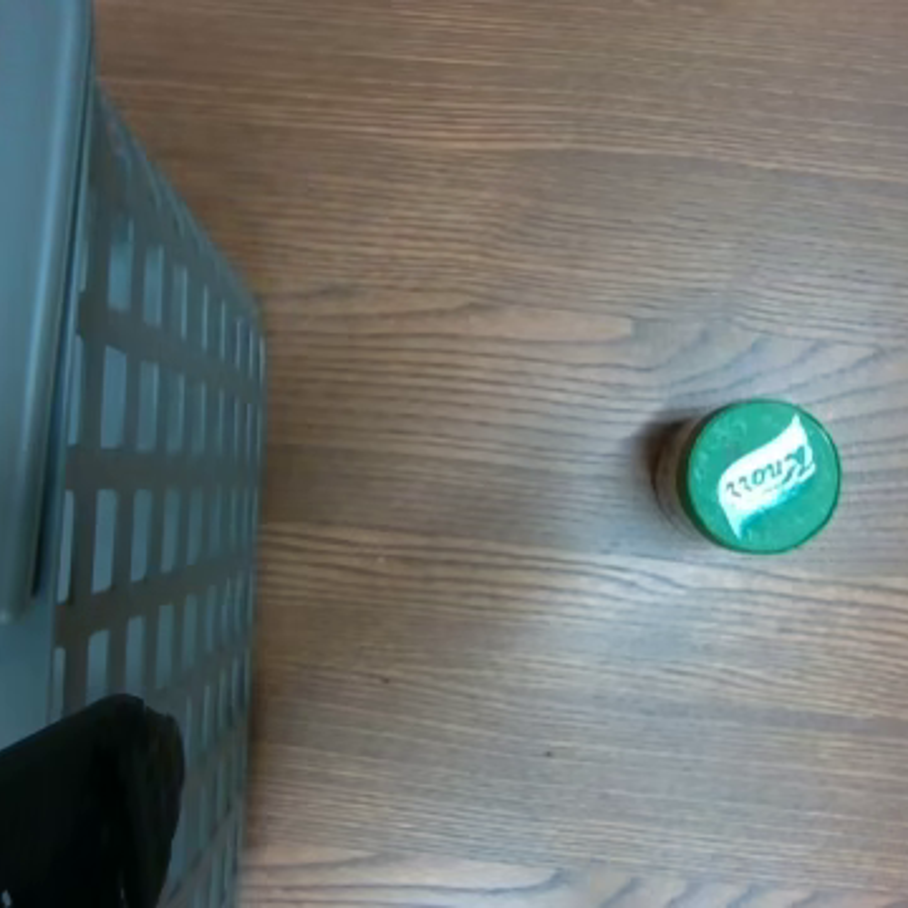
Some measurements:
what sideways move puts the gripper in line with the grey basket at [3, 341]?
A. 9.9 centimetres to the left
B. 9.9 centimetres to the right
A.
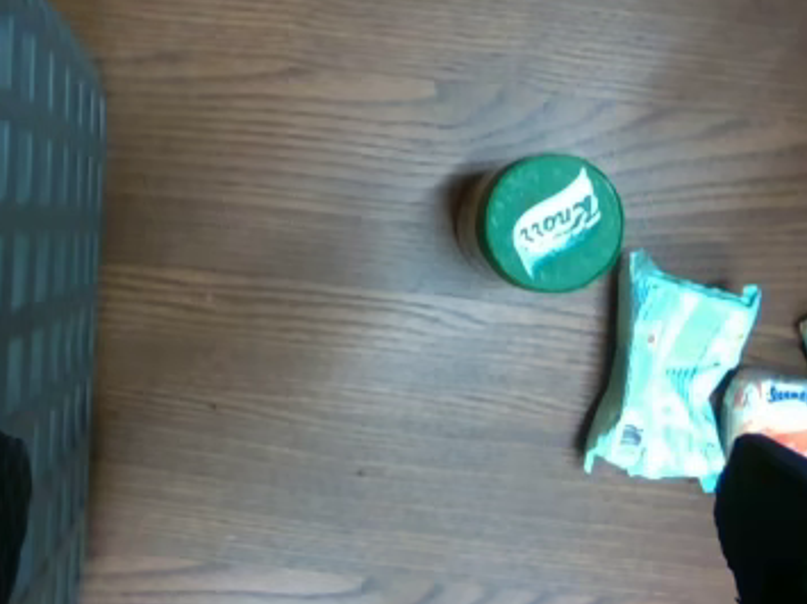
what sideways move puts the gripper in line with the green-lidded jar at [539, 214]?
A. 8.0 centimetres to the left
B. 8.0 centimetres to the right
B.
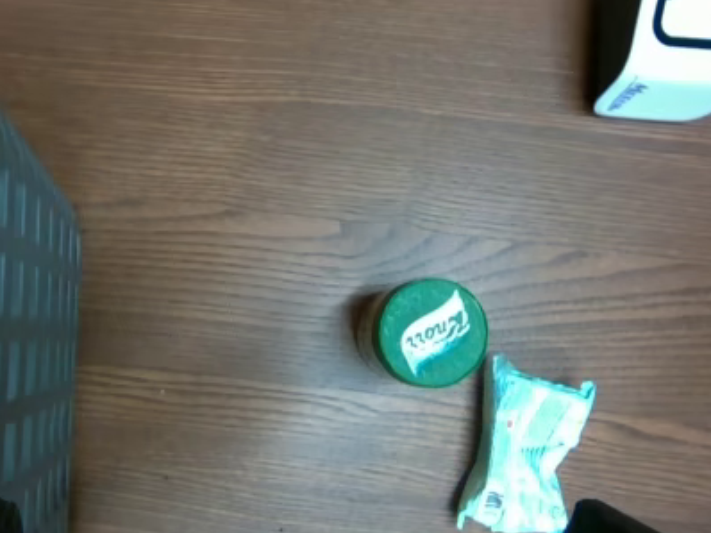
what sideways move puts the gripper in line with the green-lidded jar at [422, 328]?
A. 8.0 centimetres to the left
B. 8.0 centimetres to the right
B.
